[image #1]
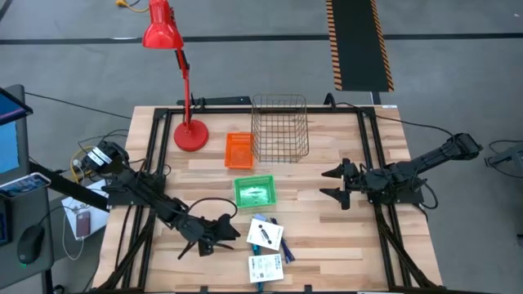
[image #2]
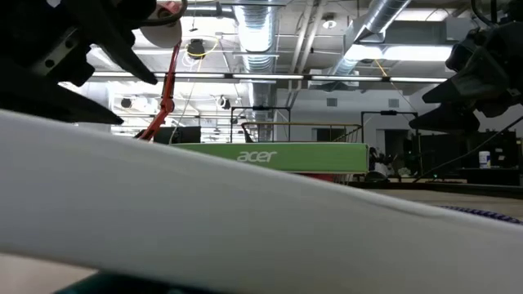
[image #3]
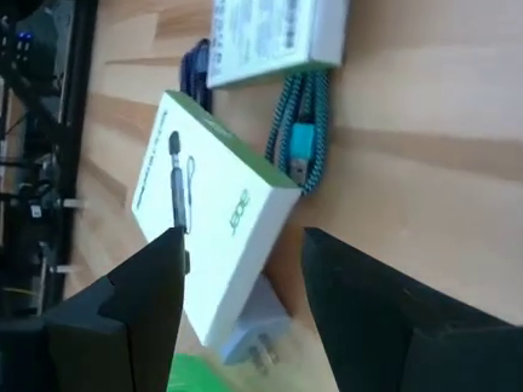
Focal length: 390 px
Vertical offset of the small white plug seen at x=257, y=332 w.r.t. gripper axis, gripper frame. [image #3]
Down: 8.3 cm.
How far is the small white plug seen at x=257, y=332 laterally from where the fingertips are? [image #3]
Right: 1.3 cm.
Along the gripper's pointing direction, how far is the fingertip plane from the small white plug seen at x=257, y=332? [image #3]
6.0 cm.
